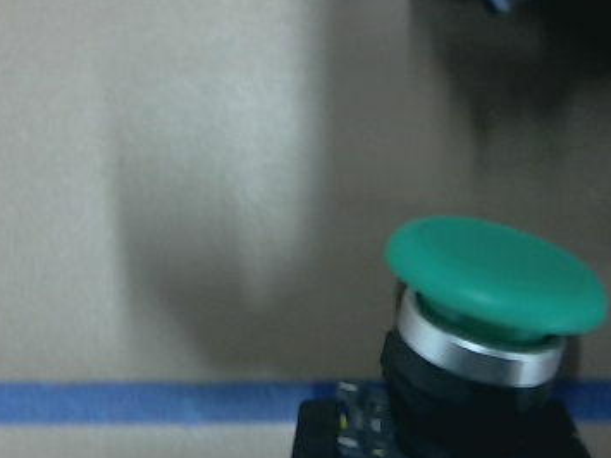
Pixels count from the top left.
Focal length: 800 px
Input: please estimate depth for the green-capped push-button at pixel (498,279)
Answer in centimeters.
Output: approximately 13.1cm
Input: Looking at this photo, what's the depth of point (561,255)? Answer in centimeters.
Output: approximately 14.2cm
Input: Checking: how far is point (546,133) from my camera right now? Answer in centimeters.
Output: approximately 16.2cm
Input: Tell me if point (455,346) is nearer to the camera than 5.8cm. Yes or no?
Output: no
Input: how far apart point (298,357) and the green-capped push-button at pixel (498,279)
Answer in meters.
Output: approximately 0.064m
